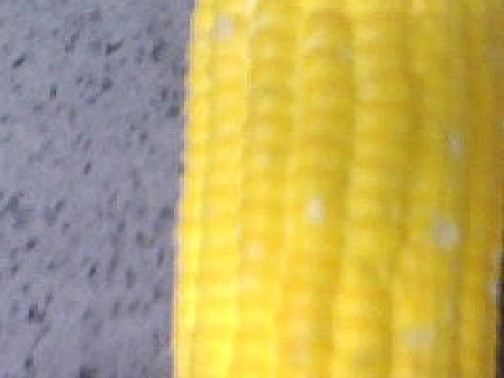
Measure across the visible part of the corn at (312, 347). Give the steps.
Real size ~ 4.8 cm
Opposite edges: (172, 342), (498, 355)
Size in the image = sqrt((498 - 172)**2 + (355 - 342)**2) = 326 px
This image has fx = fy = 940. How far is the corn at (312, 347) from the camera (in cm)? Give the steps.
Depth = focal length * real size / size in the image = 940 * 4.8 / 326 = 13.8 cm
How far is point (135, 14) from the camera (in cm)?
17.6
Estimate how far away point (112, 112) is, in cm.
17.4
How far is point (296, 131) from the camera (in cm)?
13.0
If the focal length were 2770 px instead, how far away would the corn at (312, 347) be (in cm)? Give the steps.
Depth = focal length * real size / size in the image = 2770 * 4.8 / 326 = 40.8 cm
